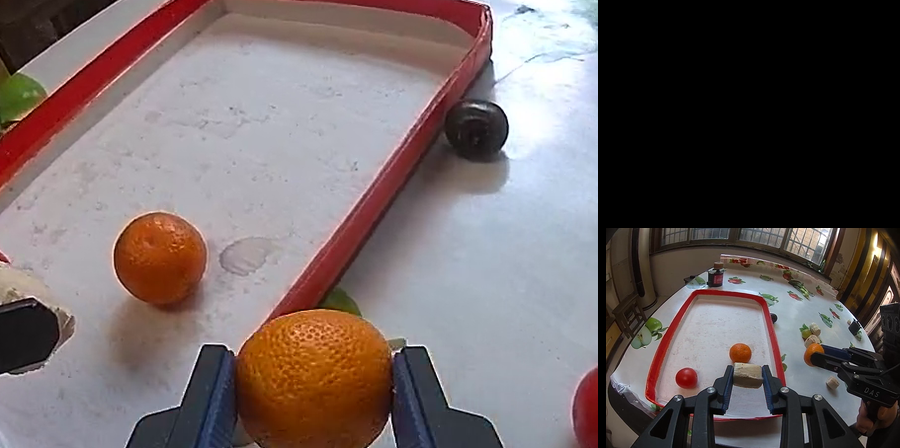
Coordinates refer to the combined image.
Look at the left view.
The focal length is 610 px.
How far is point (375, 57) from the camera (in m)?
0.33
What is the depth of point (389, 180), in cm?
23.4
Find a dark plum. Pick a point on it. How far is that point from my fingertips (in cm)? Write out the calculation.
Where the fingertips would meet: pixel (314, 374), depth: about 12.9 cm
Dark plum: pixel (476, 129), depth: about 25.0 cm
Forward = object depth - fingertip depth = 25.0 - 12.9 = 12.1 cm
Right of the fingertips: about 6.9 cm
Down from the fingertips: about -6.9 cm
Distance = sqrt(forward^2 + right^2 + down^2) = sqrt(12.1^2 + 6.9^2 + (-6.9)^2) = 15.5 cm
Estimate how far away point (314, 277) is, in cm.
20.6
